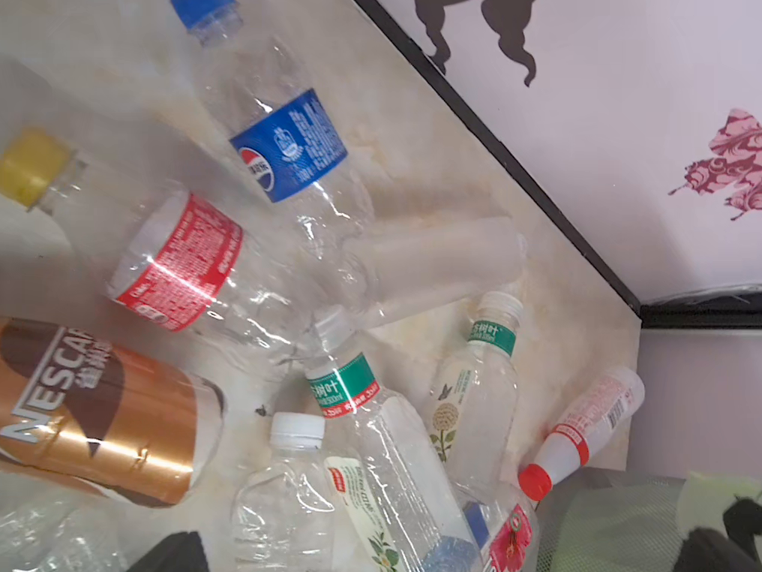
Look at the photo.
In Hebrew reading order, which of the brown bottle at pixel (62, 408) or the blue-capped bottle at pixel (252, 80) would be read first?
a: the brown bottle b: the blue-capped bottle
b
If I rotate the picture 90 degrees clockwise, is the gripper below or above the blue-capped bottle at pixel (252, 80)?
a: above b: below
b
